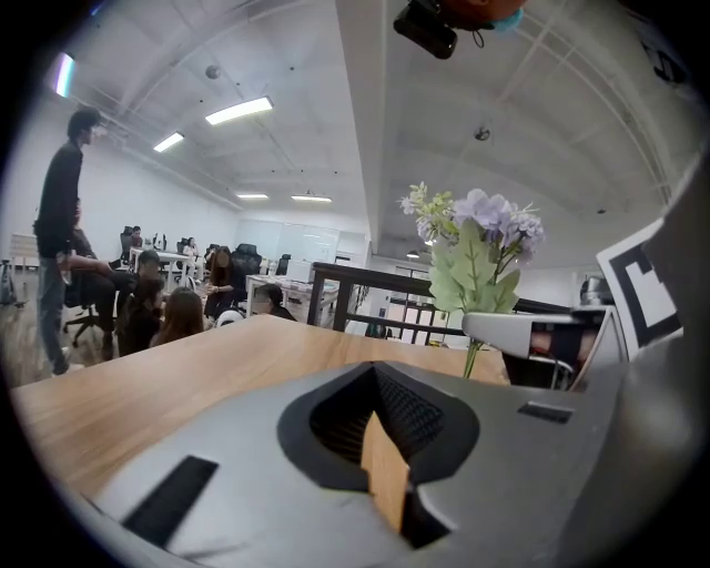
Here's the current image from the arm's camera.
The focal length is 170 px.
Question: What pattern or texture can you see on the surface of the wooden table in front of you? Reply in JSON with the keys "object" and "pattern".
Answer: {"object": "wooden table", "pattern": "wood grain"}

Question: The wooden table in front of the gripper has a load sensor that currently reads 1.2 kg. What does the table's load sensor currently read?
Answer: The table's load sensor currently reads 1.2 kg.

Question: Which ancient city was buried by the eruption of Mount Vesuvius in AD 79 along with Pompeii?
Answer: Herculaneum

Question: Say the depth of the spot at <345, 261>.
Answer: Approx. 5.08 metres.

Question: What depth would a depth sensor at the camera report for the spot at <241, 343>?
Answer: Approx. 0.36 metres.

Question: Is the purple flowers located at <474, 239> farther from the camera than the spot at <371, 149>, or is it the other way around?
Answer: The spot at <371, 149>.

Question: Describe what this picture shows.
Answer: A fisheye view over a grey gripper shows a wooden table, a stem of artificial-looking flowers and a bright office with people sitting and one standing on the left.

